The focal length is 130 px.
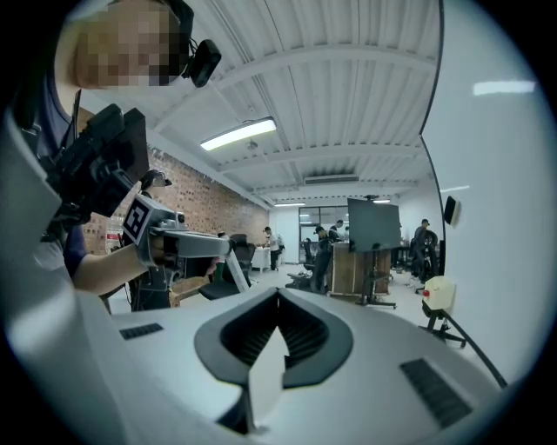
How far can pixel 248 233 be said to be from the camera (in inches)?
169.12

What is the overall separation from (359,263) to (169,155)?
3.750 m

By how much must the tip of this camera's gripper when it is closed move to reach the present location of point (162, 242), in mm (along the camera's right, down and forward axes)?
(-181, -16, 64)

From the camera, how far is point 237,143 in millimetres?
2246

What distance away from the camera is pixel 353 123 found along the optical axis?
5.358ft

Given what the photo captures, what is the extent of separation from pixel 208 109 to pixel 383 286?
3.906 meters

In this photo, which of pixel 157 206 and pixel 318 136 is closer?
pixel 157 206

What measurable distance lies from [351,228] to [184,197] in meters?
2.730

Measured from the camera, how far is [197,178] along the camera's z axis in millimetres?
2357

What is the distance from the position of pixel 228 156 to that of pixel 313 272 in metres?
2.822

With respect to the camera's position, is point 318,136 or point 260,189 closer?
point 318,136

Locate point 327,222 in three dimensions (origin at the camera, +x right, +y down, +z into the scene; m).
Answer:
(1.726, 0.066, 4.437)

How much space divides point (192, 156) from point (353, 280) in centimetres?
380.6

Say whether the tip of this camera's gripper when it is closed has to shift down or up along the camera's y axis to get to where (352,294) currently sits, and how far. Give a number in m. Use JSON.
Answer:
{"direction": "down", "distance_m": 1.268}

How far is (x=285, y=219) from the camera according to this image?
486.4 centimetres

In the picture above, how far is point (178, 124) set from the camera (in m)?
1.525

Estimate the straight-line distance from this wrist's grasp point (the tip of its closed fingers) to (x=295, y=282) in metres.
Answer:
1.864

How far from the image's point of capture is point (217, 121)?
162.8 centimetres

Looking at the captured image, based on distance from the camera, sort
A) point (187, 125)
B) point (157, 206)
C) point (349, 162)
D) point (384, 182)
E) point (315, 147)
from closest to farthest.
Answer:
1. point (157, 206)
2. point (187, 125)
3. point (315, 147)
4. point (349, 162)
5. point (384, 182)

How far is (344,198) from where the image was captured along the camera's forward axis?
4.309 meters

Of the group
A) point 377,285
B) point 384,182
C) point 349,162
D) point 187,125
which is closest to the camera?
point 187,125

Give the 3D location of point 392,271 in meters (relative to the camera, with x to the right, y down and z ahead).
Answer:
(3.770, 1.712, 3.386)

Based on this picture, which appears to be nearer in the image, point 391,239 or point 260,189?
point 391,239

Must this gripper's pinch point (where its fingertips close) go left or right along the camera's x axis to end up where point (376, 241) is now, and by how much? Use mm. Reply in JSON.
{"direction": "right", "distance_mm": 1413}

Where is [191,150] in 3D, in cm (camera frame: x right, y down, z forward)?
(-169.3, -136.2, 212.1)

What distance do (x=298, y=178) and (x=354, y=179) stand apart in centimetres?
155.2

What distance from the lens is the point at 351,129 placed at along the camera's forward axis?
1759mm
